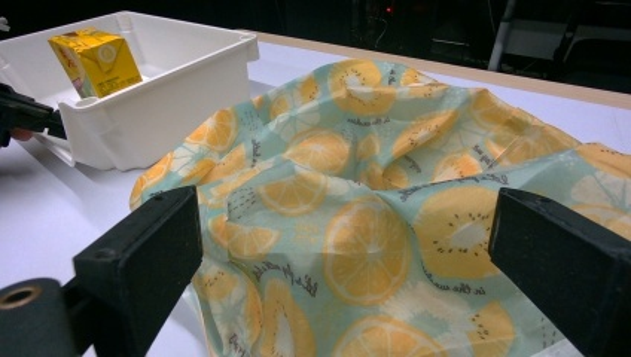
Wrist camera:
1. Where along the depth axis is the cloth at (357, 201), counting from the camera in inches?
5.9 inches.
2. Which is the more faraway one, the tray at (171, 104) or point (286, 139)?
The tray at (171, 104).
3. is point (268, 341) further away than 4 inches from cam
Yes.
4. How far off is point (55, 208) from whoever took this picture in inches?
10.9 inches.
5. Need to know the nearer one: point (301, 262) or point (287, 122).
Point (301, 262).
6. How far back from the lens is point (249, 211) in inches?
6.2 inches.
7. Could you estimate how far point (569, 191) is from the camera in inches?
5.9 inches.
